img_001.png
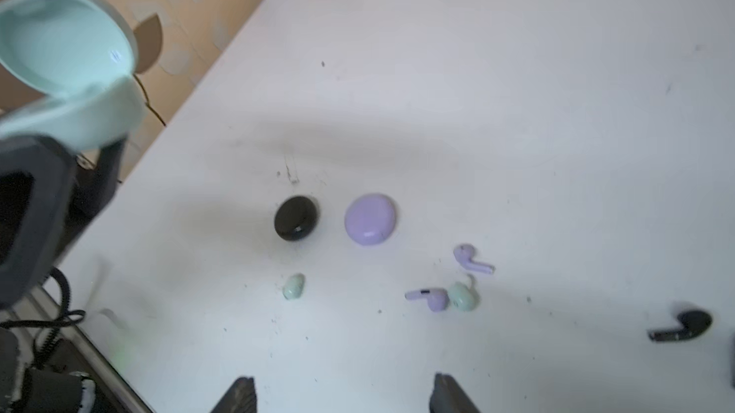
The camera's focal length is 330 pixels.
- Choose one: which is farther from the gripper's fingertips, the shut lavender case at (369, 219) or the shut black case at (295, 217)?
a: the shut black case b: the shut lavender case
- a
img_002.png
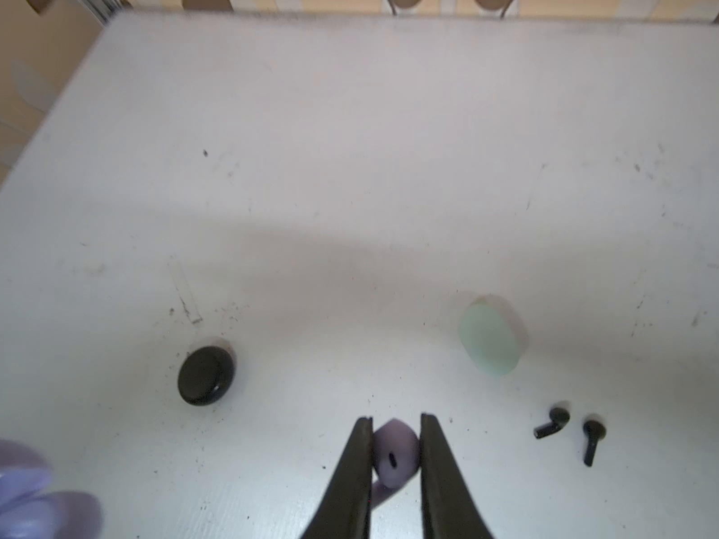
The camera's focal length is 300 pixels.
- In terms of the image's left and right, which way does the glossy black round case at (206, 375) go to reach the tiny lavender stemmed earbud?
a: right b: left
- a
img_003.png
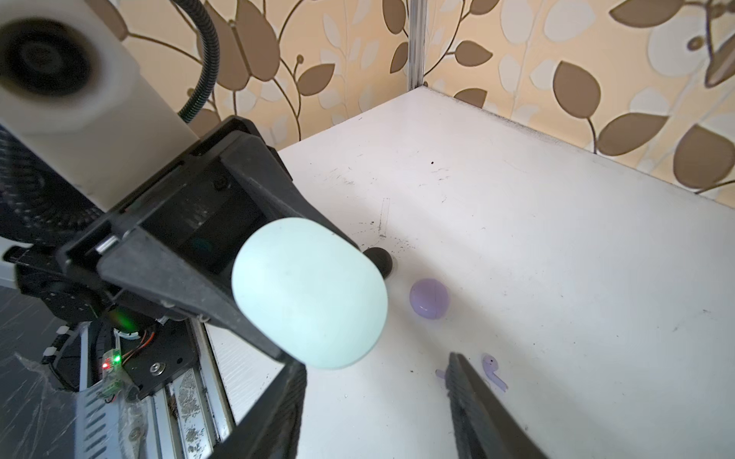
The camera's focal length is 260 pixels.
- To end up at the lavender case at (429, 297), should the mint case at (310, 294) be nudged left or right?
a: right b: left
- a
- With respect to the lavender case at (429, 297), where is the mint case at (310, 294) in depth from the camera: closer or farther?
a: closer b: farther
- a
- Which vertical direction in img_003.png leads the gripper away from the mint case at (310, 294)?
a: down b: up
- a
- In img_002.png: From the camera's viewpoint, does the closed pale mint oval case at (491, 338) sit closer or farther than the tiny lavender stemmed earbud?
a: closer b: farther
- b
